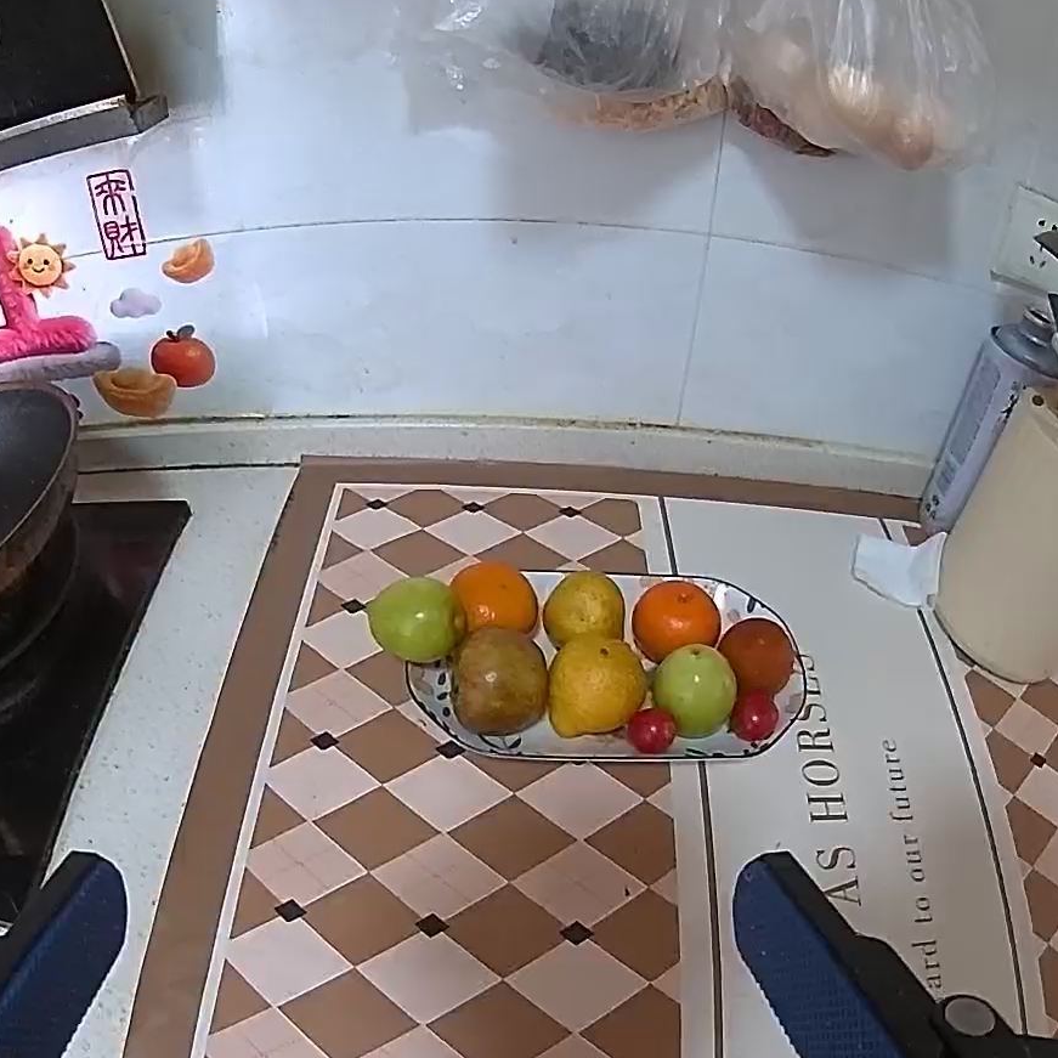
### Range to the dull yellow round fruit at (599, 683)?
430 mm.

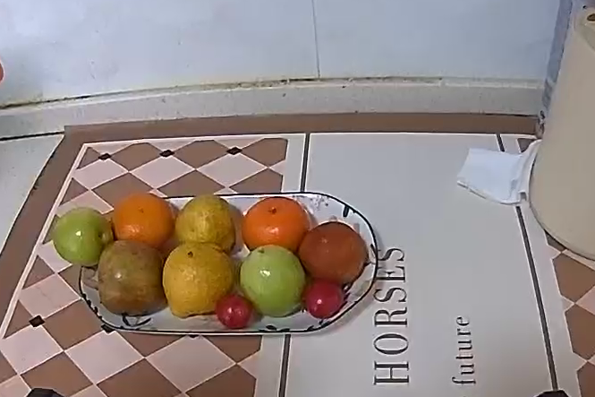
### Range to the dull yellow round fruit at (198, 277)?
438 mm.

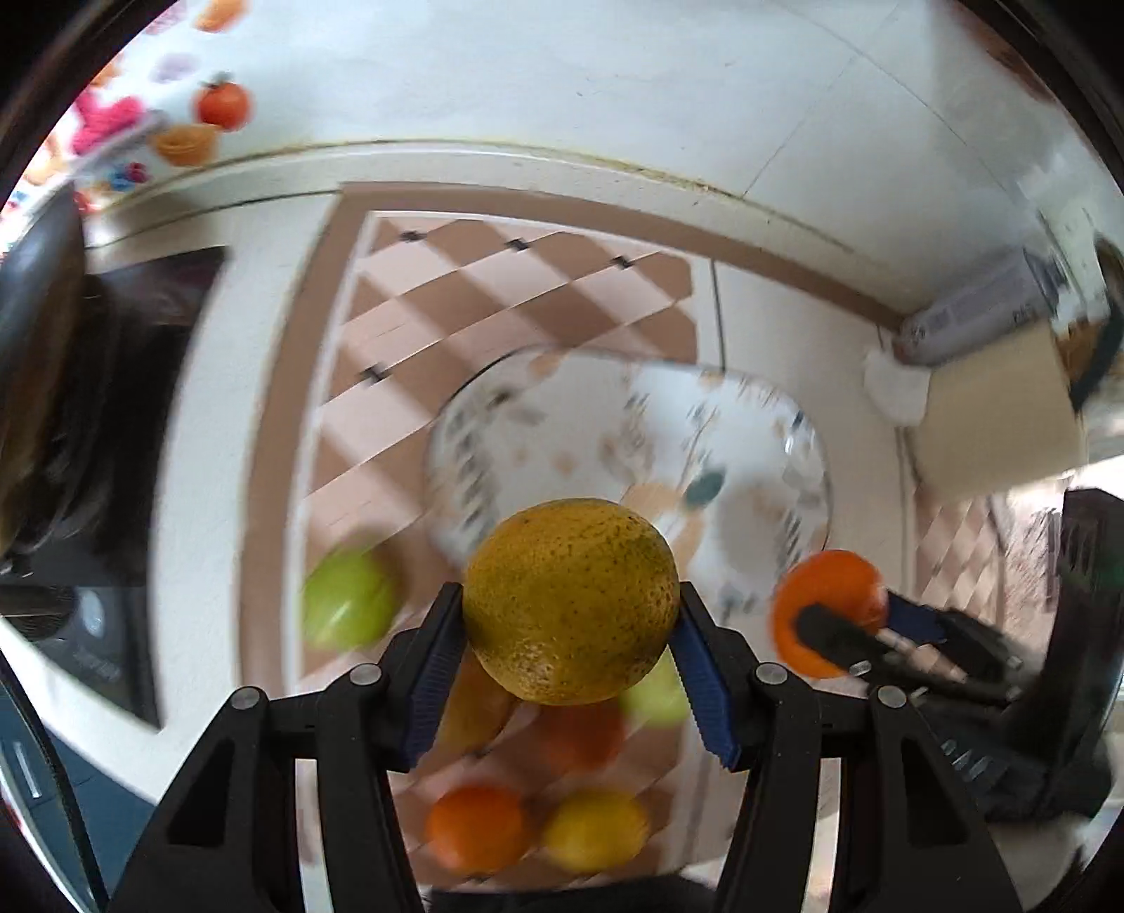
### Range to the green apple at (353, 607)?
192 mm.

